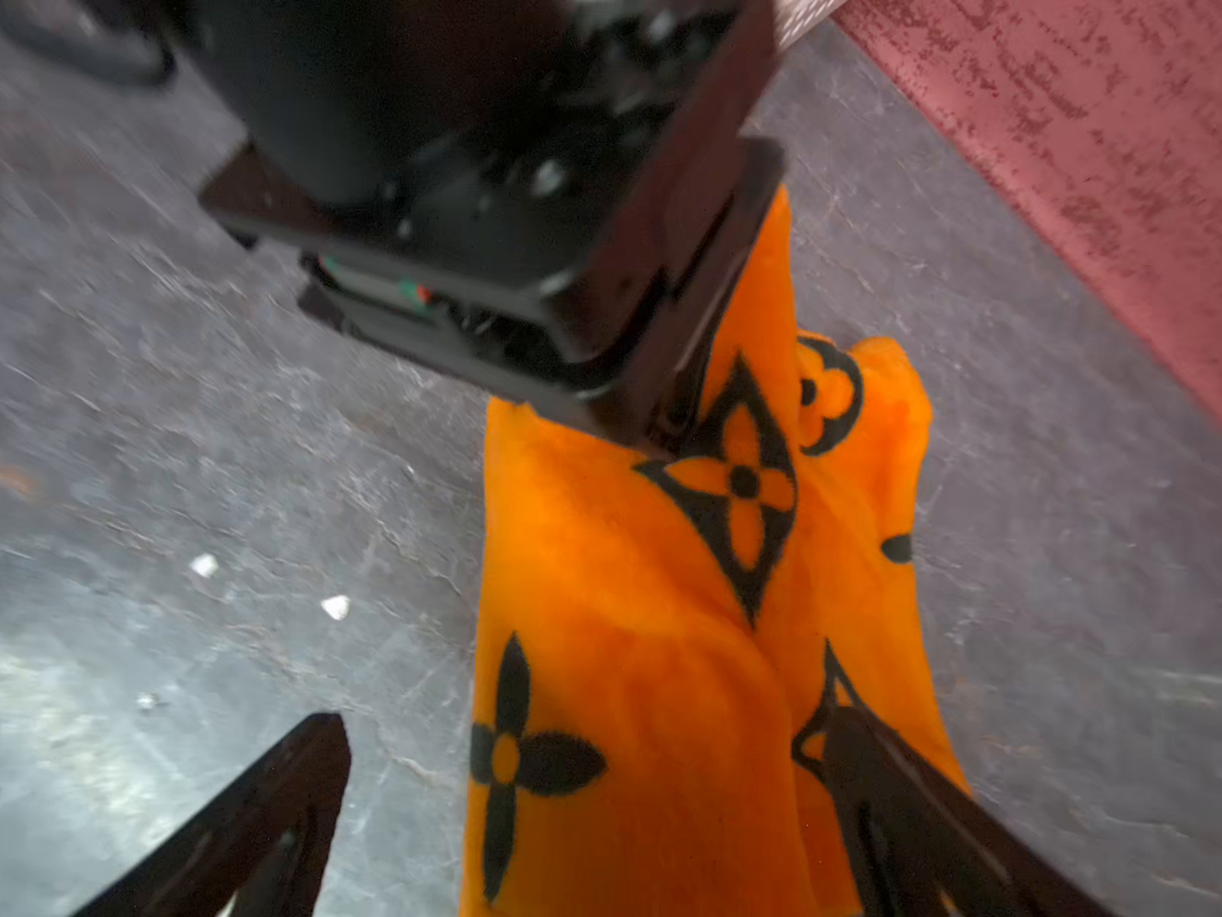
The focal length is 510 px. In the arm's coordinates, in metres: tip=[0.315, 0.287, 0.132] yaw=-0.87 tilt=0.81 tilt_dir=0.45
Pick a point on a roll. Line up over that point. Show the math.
Roll: pixel (650, 634)
Where the gripper would land: (543, 713)
Offset right in the image ≈ 0.025 m
Offset up in the image ≈ 0.018 m
Image right, in the arm's axes = (cos(yaw), sin(yaw)) = (cos(-0.87), sin(-0.87)) = (0.645, -0.764)
Image up, in the arm's axes = (-sin(yaw), cos(yaw)) = (0.764, 0.645)
Move = offset right * image right + offset up * image up = 0.025 * (0.645, -0.764) + 0.018 * (0.764, 0.645) = (0.030, -0.007) m
Goal = tip + move = (0.315, 0.287) + (0.030, -0.007) = (0.345, 0.280) m
Length of the move = sqrt(0.030^2 + (-0.007)^2) = 0.031 m
Lined up already (within 0.02 m)? 0.031 >= 0.02, so no
